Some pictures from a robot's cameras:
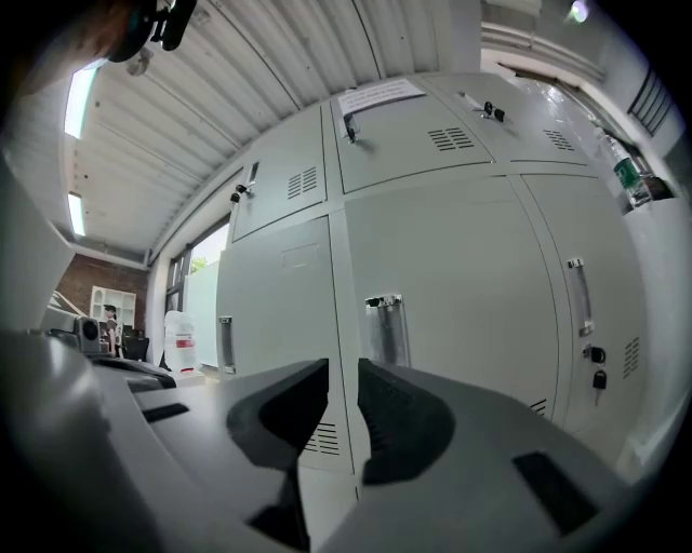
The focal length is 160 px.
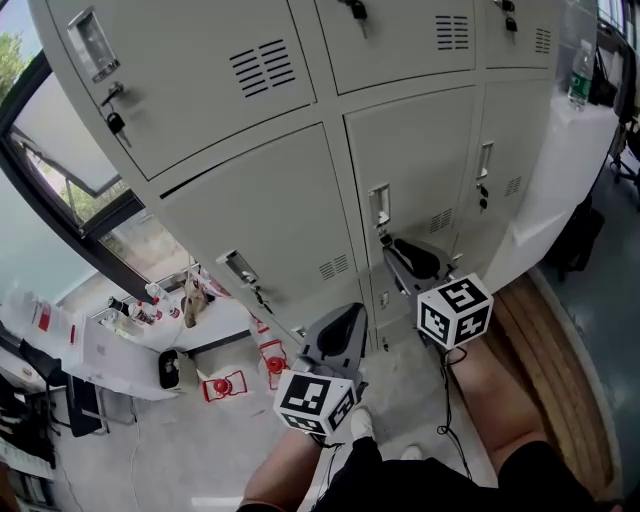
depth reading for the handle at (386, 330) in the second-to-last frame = 18.6 centimeters.
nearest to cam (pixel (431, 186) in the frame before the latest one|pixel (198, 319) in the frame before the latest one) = Pixel (431, 186) in the frame before the latest one.
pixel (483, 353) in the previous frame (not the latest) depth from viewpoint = 14.1 centimeters.
